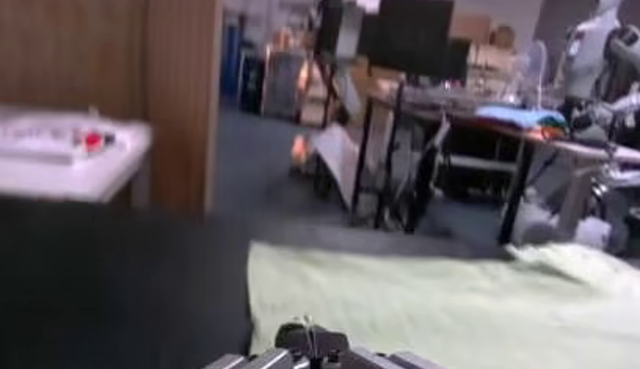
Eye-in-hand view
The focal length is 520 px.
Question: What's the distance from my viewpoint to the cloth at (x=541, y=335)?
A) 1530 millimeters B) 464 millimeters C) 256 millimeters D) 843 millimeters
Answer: B

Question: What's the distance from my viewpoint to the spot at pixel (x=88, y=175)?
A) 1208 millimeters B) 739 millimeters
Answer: B

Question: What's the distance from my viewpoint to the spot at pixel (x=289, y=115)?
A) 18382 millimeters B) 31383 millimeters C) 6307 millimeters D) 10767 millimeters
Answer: C

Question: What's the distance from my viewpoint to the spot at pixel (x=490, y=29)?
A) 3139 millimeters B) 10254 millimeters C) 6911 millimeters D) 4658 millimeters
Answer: C

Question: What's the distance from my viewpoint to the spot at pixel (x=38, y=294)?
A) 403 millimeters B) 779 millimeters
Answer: A

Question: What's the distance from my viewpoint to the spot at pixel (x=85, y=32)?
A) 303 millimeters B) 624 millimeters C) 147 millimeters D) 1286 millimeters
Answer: D

